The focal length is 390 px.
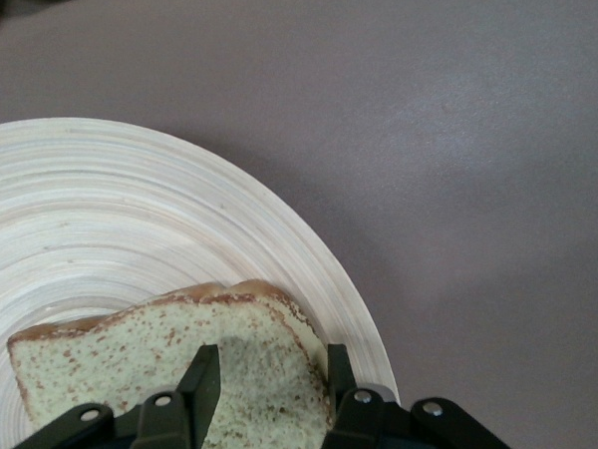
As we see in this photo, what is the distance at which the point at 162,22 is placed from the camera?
213 millimetres

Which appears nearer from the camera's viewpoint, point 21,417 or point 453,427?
point 453,427

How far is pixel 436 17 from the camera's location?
0.209 metres

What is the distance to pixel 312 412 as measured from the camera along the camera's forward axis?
0.526ft

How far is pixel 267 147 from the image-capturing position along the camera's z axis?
8.31 inches

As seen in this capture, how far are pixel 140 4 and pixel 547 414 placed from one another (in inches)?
12.41

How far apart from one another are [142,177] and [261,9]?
11.7cm

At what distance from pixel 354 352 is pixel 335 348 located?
17 millimetres

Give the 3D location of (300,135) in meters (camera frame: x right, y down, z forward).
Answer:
(0.001, -0.049, 0.210)

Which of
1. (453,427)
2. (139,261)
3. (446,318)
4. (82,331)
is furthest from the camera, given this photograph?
(446,318)

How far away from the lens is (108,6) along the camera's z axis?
214 mm

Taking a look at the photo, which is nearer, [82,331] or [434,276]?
[82,331]

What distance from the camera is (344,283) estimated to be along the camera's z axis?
16.3 centimetres

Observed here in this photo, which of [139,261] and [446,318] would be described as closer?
[139,261]

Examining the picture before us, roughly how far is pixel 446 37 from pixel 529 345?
172mm

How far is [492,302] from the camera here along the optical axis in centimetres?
20.6

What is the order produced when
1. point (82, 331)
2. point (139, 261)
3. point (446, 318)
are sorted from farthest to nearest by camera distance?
1. point (446, 318)
2. point (139, 261)
3. point (82, 331)

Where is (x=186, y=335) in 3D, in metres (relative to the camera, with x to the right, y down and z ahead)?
(-0.047, 0.047, 0.162)

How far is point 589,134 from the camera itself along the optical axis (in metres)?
0.205

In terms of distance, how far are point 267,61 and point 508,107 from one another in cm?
13.3

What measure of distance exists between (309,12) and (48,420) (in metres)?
0.235

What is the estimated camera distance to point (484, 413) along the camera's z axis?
0.673ft

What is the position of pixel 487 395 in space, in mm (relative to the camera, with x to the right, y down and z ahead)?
(101, 91, 205)
